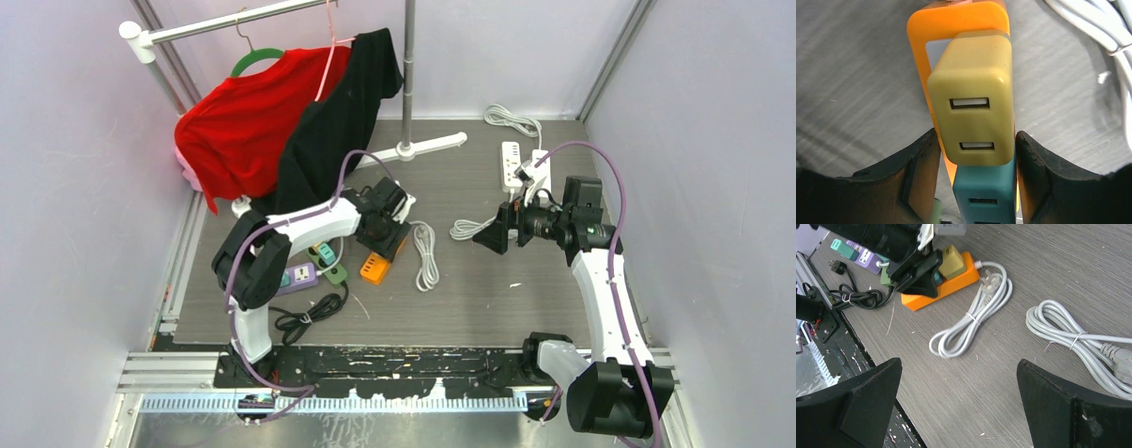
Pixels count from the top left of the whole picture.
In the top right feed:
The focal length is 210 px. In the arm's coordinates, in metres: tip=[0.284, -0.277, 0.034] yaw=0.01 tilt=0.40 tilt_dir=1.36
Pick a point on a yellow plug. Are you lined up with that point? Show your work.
Yellow plug: at (971, 98)
Spot straight below the gripper: (976, 132)
Gap right in the image ≈ -0.005 m
Gap up in the image ≈ 0.056 m
Image right, in the arm's axes = (cos(yaw), sin(yaw)) = (cos(0.01), sin(0.01)) = (1.000, 0.010)
Image up, in the arm's axes = (-sin(yaw), cos(yaw)) = (-0.010, 1.000)
Move = gap right * image right + gap up * image up = -0.005 * (1.000, 0.010) + 0.056 * (-0.010, 1.000) = (-0.006, 0.056) m
Goal = tip + move = (0.284, -0.277) + (-0.006, 0.056) = (0.278, -0.221) m
Distance to move = sqrt((-0.006)^2 + 0.056^2) = 0.056 m
Lined up (within 0.02 m)? 0.056 >= 0.02, so no
